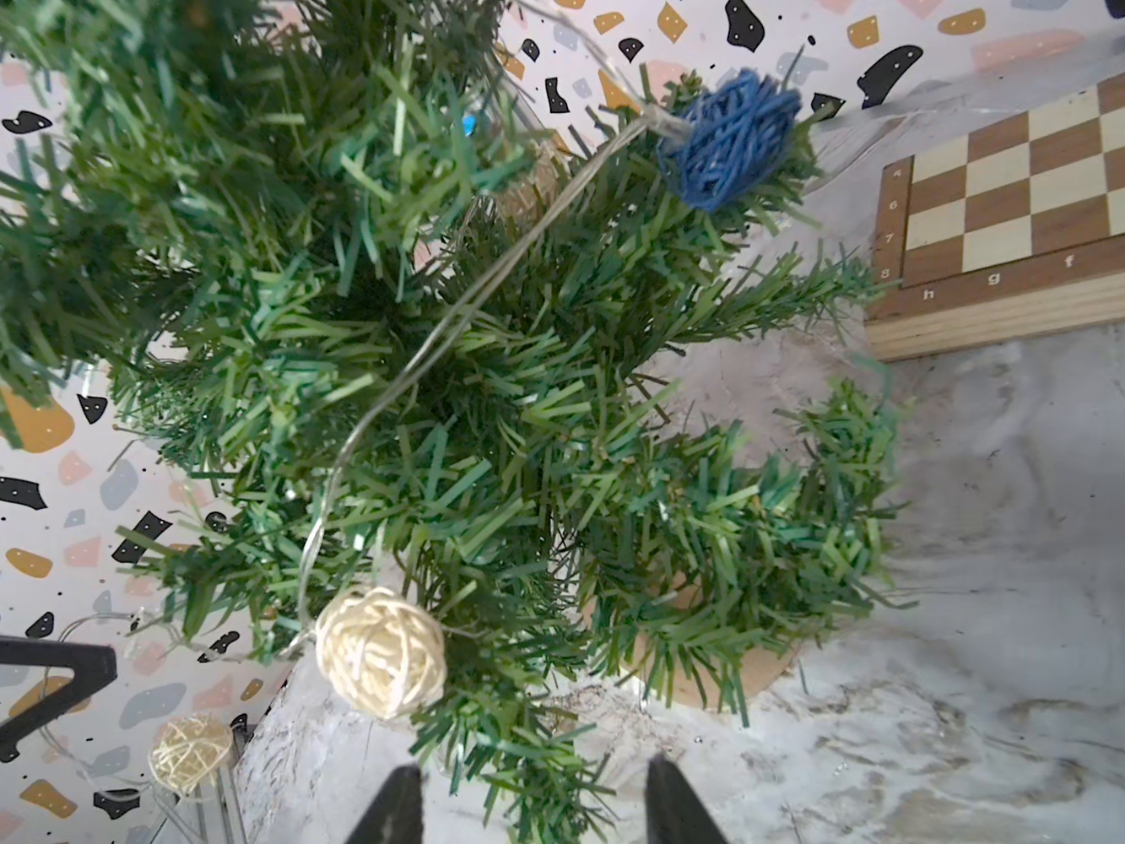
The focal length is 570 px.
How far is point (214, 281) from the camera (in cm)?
13.0
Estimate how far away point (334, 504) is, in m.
0.128
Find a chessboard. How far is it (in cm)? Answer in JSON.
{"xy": [1048, 222], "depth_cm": 26.1}
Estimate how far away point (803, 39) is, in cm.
44.6
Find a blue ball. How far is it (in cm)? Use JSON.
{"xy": [739, 116], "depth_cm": 12.8}
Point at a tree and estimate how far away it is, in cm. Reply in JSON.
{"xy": [272, 204], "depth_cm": 11.5}
